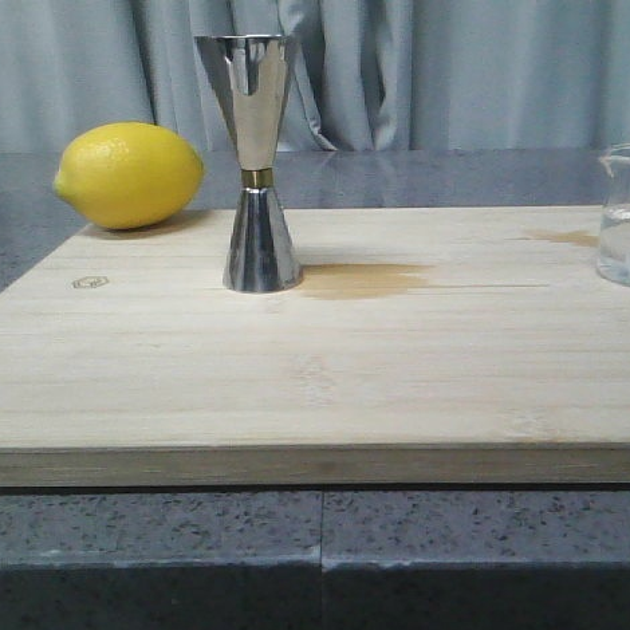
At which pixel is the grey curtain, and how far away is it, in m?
(359, 75), 0.739 m
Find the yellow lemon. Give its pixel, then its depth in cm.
(119, 176), 37.7 cm
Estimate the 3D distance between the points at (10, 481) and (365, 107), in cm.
64.6
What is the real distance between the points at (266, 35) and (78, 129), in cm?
24.1
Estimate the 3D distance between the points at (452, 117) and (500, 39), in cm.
9.8
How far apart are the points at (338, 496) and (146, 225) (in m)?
0.246
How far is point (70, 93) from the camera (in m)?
0.735
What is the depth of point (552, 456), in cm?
20.4
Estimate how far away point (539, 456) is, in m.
0.203
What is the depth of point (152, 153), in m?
0.390
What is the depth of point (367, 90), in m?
0.755
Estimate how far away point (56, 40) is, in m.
0.713
